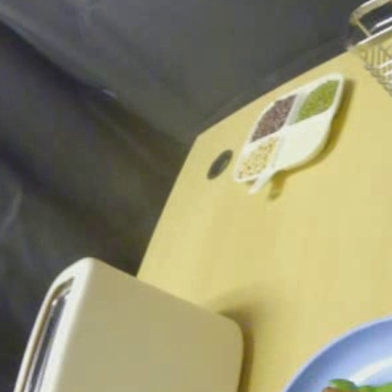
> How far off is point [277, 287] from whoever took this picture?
377 mm
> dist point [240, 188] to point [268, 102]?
205 mm
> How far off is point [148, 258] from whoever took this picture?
681 mm
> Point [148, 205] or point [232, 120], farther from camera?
point [148, 205]
